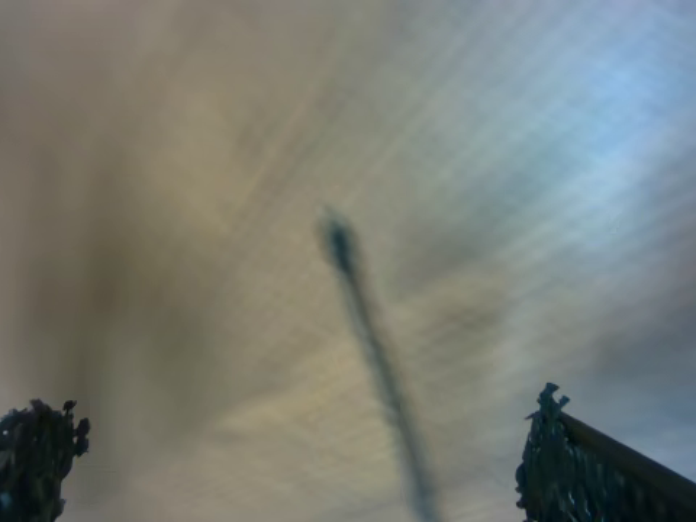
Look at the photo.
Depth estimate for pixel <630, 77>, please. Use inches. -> approximately 6.5in
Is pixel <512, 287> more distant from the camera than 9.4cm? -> yes
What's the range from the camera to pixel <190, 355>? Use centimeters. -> approximately 30.9cm
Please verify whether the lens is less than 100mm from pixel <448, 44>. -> no
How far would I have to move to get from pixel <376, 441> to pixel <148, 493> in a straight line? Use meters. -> approximately 0.231m
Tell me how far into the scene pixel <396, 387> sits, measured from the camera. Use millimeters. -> approximately 228mm
